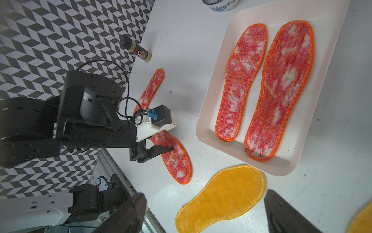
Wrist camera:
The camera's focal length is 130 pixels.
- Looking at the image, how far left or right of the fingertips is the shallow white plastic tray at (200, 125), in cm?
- 1.2 cm to the right
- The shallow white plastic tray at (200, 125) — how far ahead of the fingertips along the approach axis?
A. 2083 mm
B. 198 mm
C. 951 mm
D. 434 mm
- B
